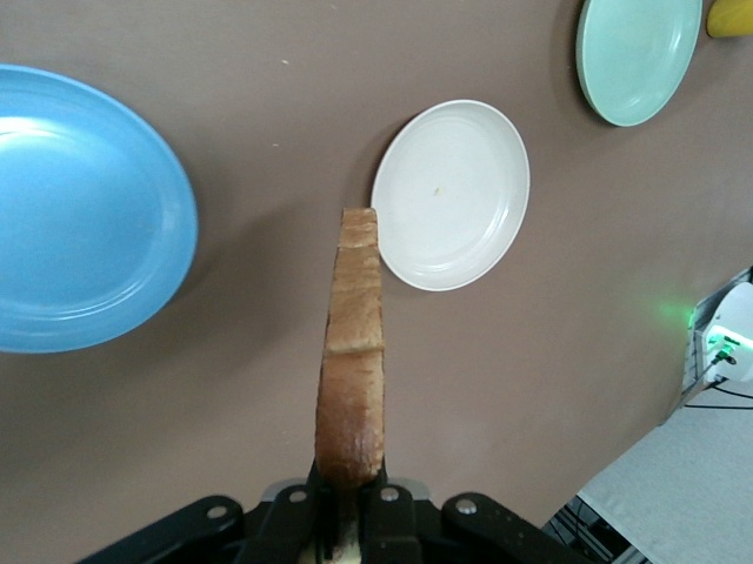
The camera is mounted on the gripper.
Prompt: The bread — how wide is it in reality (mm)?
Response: 17

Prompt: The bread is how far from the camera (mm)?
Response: 124

